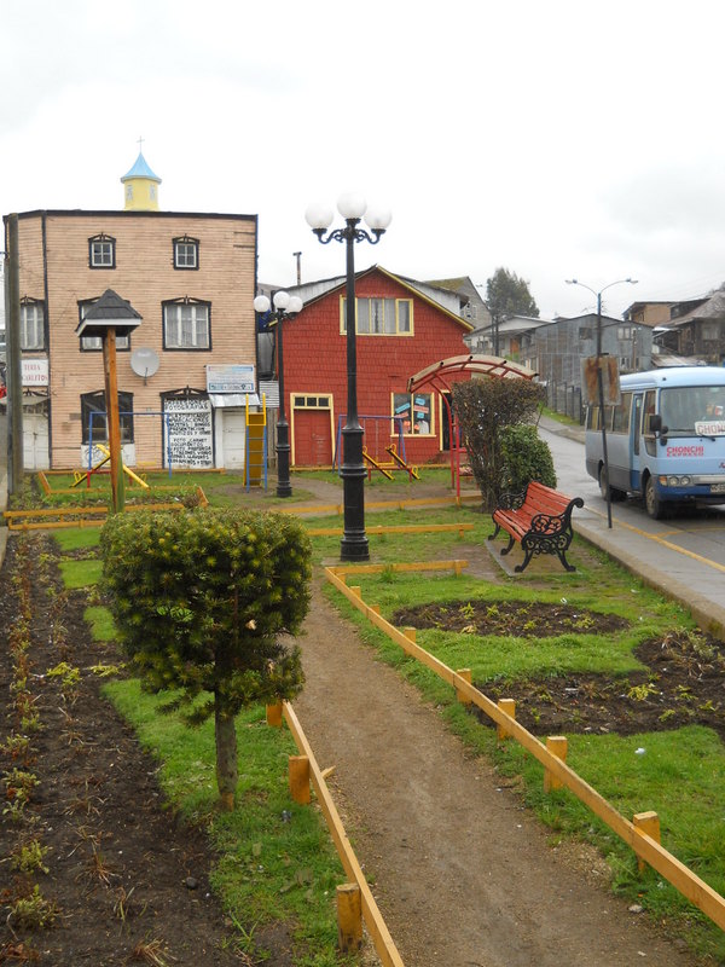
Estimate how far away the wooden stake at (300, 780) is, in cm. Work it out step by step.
Edges: (298, 755), (300, 804)
Actual span ≈ 28.2 cm
Span in pixels = √((300 − 298)² + (804 − 755)²) = 49 px
Focal length ≈ 1020 px
Depth = focal length × actual span ÷ span in pixels = 1020 × 28.2 ÷ 49 = 587.0 cm
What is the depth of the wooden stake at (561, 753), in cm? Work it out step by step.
Edges: (557, 735), (554, 790)
Actual span ≈ 30.7 cm
Span in pixels = √((557 − 554)² + (790 − 735)²) = 55 px
Depth = focal length × actual span ÷ span in pixels = 1020 × 30.7 ÷ 55 = 569.3 cm
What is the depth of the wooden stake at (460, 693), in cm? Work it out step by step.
Edges: (464, 668), (463, 705)
Actual span ≈ 26.2 cm
Span in pixels = √((464 − 463)² + (705 − 668)²) = 37 px
Depth = focal length × actual span ÷ span in pixels = 1020 × 26.2 ÷ 37 = 722.3 cm
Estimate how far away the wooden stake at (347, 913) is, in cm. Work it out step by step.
Edges: (348, 883), (350, 951)
Actual span ≈ 29.3 cm
Span in pixels = √((350 − 348)² + (951 − 883)²) = 68 px
Depth = focal length × actual span ÷ span in pixels = 1020 × 29.3 ÷ 68 = 439.5 cm
